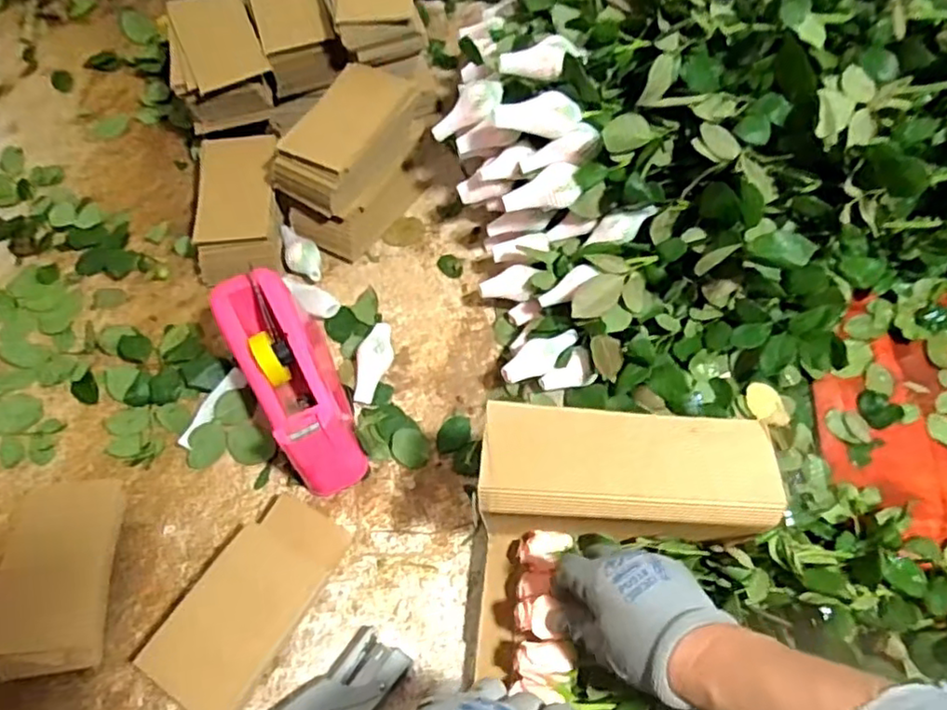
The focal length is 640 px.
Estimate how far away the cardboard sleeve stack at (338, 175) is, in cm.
71.3
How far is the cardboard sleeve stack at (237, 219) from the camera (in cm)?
71.1
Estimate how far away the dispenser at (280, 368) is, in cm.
60.9
